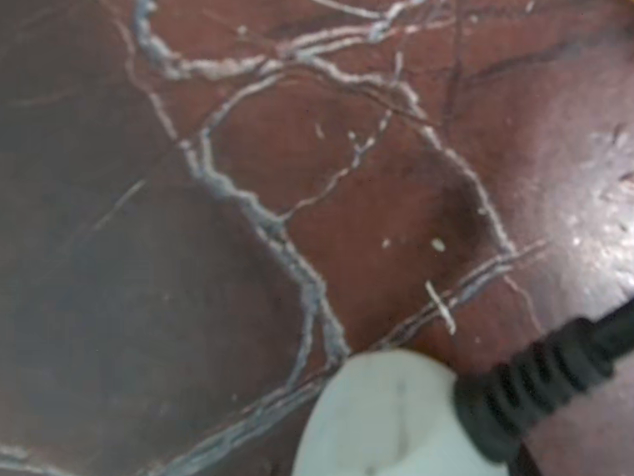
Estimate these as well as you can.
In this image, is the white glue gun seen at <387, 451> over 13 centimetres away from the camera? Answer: Nope
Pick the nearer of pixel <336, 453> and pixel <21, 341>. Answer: Pixel <336, 453>
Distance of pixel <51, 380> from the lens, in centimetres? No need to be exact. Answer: 11 centimetres
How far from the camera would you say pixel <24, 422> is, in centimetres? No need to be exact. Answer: 11 centimetres
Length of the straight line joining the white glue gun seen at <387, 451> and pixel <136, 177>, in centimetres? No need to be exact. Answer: 5 centimetres
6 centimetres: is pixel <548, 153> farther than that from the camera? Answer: Yep
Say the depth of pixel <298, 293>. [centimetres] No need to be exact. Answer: 9 centimetres
